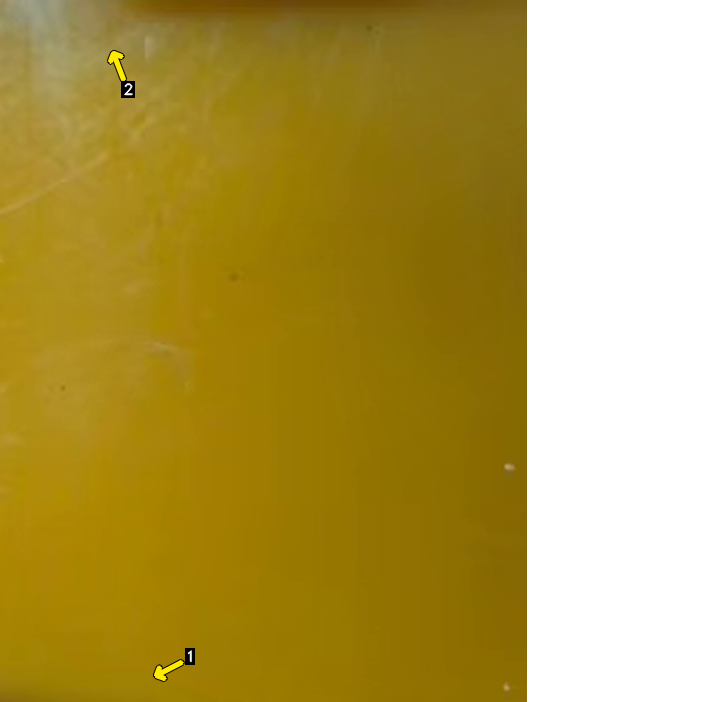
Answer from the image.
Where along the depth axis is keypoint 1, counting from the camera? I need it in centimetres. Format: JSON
{"result_cm": 9.4}
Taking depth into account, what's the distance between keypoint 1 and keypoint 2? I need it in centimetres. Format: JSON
{"result_cm": 5.7}
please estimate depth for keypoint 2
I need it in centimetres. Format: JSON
{"result_cm": 8.0}
